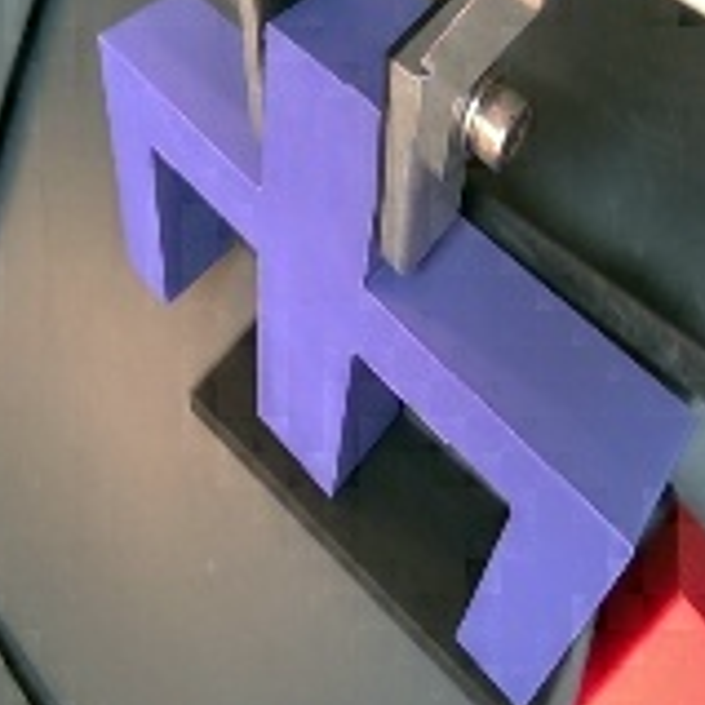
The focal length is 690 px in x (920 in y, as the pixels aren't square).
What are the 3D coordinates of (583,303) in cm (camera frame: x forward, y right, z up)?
(15.8, 5.2, 0.8)

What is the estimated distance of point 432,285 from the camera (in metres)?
0.149

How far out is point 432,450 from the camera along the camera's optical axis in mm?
214

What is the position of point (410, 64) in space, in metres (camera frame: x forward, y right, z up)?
(0.109, 0.009, 0.034)

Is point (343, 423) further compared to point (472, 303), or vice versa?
point (343, 423)

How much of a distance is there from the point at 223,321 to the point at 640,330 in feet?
0.488

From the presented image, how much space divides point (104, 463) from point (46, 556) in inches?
1.87

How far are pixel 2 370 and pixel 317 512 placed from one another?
0.182 metres

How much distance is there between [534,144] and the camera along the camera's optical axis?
0.206 metres

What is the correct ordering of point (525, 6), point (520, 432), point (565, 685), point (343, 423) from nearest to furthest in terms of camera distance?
point (525, 6) < point (520, 432) < point (343, 423) < point (565, 685)

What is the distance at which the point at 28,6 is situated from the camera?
274 millimetres

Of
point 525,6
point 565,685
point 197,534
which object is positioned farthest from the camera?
point 197,534

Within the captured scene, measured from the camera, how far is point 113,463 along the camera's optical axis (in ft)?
0.910

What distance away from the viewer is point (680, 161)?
0.191 metres

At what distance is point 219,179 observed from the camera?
0.163 meters

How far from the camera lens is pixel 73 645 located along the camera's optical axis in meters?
0.290

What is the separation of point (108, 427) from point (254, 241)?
0.466 ft

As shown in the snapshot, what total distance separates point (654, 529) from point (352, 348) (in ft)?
0.319

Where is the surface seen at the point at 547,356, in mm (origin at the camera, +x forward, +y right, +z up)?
(143, 39, -1)

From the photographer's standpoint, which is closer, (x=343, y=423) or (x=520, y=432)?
(x=520, y=432)

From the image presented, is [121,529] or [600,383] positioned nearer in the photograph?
[600,383]

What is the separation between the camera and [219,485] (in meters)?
0.256
